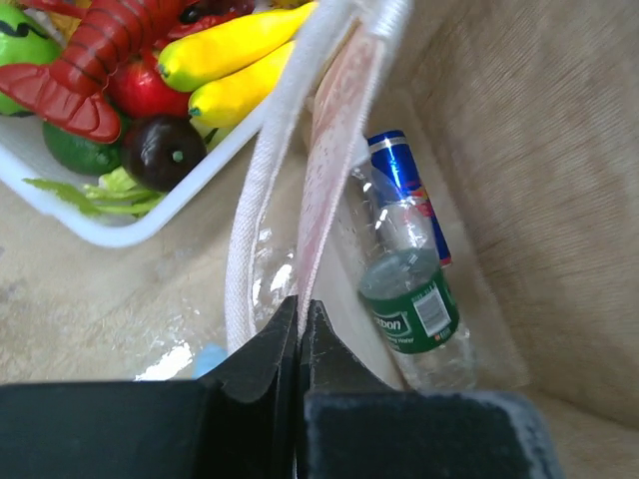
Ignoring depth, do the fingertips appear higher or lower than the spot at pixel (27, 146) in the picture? lower
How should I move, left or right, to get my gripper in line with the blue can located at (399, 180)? right
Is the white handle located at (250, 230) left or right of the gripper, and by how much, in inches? left 0.8in
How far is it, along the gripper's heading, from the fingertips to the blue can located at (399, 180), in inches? 7.1in
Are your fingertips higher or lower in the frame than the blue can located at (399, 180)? lower
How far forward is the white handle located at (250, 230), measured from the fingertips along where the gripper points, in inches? 0.9in
